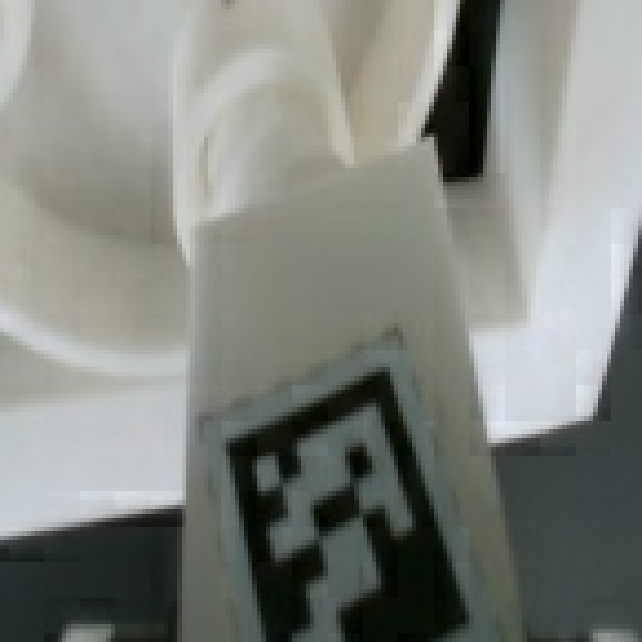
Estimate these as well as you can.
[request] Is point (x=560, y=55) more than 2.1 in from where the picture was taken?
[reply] Yes.
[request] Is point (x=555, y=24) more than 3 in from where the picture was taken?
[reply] Yes.
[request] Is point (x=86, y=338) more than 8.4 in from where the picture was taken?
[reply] No.
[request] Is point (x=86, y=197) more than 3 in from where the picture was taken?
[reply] Yes.
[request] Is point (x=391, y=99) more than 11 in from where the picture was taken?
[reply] No.
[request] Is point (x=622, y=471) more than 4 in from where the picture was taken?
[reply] Yes.
